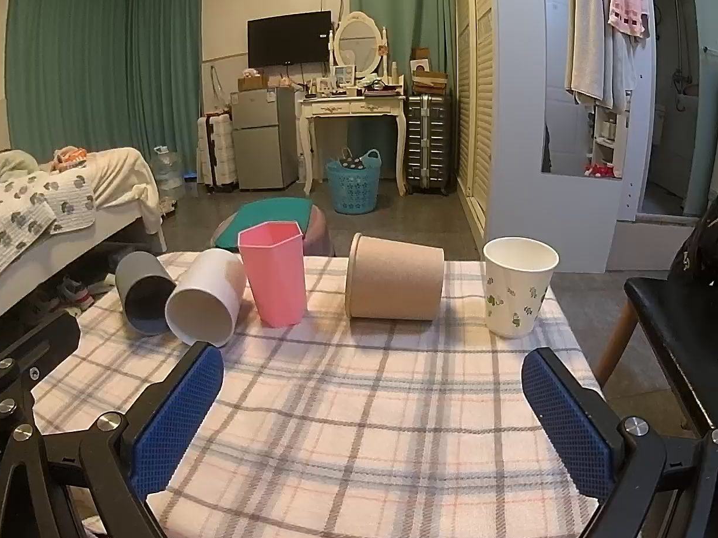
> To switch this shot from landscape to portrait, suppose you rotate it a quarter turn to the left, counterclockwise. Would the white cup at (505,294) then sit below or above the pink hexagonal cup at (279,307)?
Above
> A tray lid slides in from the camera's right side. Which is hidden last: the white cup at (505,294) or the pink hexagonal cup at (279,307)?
The pink hexagonal cup
